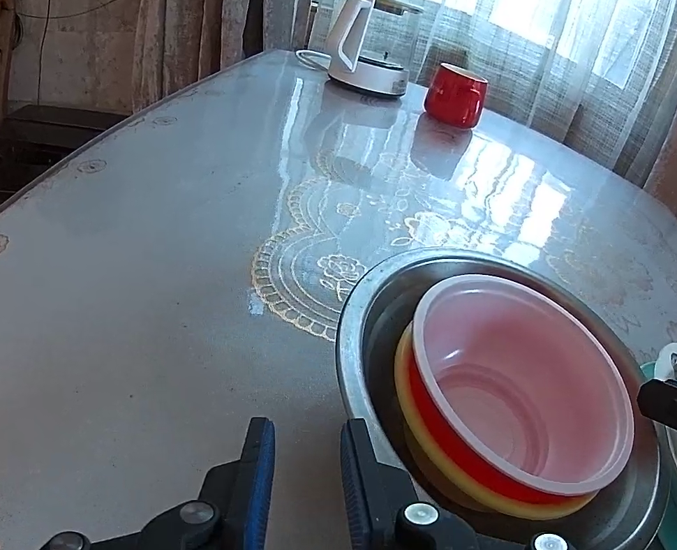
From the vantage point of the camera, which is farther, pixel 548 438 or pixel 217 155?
pixel 217 155

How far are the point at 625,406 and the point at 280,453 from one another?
0.524 feet

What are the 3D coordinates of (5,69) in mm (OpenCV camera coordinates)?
(-1202, -815, 1094)

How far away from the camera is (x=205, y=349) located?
0.200 metres

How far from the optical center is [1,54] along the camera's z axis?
1060 millimetres

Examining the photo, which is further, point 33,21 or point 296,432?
point 33,21

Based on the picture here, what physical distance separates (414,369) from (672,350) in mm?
247

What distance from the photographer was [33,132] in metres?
1.078

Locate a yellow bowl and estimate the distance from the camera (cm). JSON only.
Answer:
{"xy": [420, 444], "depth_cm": 13.6}

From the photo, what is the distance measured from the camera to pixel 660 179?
87.2 centimetres

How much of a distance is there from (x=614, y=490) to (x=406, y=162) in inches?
14.82

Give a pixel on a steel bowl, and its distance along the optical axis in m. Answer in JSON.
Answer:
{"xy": [357, 319], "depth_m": 0.167}

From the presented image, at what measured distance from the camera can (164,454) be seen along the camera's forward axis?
0.501ft

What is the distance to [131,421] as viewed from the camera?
15.9cm

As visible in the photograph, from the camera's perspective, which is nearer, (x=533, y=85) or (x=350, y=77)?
(x=350, y=77)

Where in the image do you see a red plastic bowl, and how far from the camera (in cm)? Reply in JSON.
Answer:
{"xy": [456, 447], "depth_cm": 12.8}

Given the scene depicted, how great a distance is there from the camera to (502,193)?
46.2cm

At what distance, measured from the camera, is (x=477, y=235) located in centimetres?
36.1

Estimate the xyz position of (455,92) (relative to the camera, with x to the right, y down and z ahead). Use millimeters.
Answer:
(176, -273, 580)

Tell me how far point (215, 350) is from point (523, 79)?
108.7 centimetres
